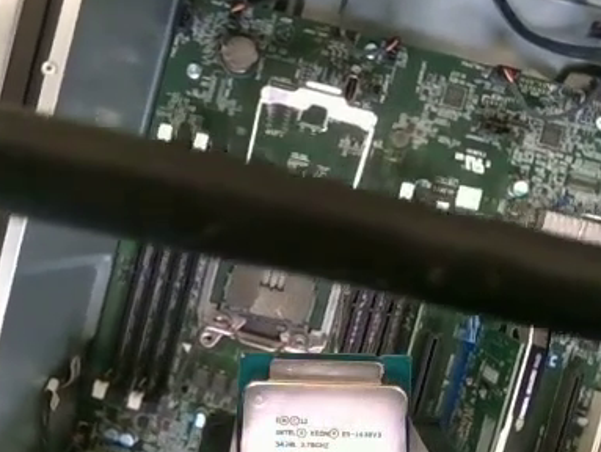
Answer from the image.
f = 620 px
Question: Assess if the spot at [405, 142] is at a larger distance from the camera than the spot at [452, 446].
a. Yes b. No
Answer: a. Yes

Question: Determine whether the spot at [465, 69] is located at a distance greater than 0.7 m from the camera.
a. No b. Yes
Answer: a. No

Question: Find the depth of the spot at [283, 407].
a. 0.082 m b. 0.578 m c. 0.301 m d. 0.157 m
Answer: d. 0.157 m

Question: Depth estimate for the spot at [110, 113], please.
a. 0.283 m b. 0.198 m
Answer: a. 0.283 m

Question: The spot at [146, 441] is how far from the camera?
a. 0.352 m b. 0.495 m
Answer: a. 0.352 m

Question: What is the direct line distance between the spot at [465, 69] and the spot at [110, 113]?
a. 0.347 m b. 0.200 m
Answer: b. 0.200 m

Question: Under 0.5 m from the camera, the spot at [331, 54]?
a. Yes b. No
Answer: a. Yes

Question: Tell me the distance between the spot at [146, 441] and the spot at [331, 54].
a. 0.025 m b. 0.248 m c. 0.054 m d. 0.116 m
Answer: b. 0.248 m

